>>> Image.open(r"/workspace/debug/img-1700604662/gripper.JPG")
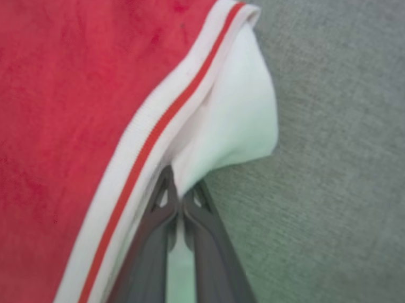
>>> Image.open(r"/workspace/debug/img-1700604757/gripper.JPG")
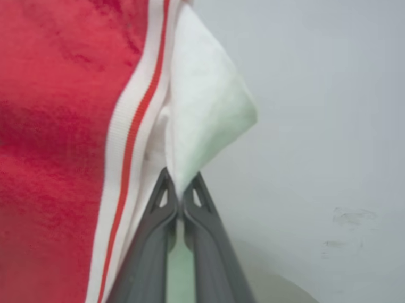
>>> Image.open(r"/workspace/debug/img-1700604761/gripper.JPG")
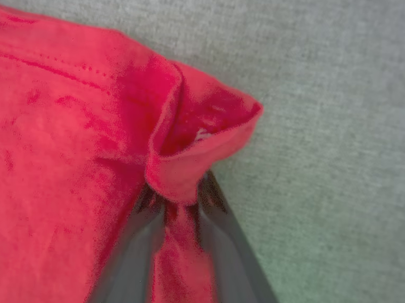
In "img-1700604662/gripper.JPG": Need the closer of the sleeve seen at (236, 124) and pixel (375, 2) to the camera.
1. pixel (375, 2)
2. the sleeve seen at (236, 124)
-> 2. the sleeve seen at (236, 124)
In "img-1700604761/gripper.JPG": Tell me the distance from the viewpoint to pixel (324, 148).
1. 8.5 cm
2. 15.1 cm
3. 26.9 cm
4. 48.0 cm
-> 1. 8.5 cm
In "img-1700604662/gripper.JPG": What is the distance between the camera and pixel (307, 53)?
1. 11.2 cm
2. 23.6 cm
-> 1. 11.2 cm
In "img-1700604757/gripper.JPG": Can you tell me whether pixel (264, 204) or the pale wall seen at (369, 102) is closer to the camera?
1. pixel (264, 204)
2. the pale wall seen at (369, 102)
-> 2. the pale wall seen at (369, 102)
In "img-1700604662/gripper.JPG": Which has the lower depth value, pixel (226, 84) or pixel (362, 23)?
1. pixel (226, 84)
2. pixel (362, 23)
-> 1. pixel (226, 84)
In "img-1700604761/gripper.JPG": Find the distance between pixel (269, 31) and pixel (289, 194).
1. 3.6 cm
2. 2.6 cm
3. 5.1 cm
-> 3. 5.1 cm
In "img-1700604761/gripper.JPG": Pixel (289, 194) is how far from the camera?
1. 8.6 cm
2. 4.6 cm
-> 1. 8.6 cm
